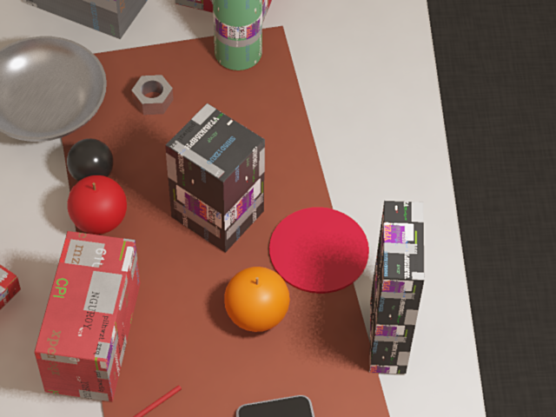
depth to the bowl located at (48,88) - 158 cm
measured distance the box located at (89,316) to the bowl located at (48,88) - 35 cm
farther of the spot at pixel (226,341) and the spot at pixel (466,209) - the spot at pixel (466,209)
the spot at pixel (472,23) camera range - 274 cm
the spot at pixel (311,248) observed depth - 147 cm
larger camera distance the spot at pixel (239,230) or the spot at pixel (555,273) - the spot at pixel (555,273)
distance camera to the box located at (89,316) - 133 cm
camera depth of the spot at pixel (260,149) - 139 cm
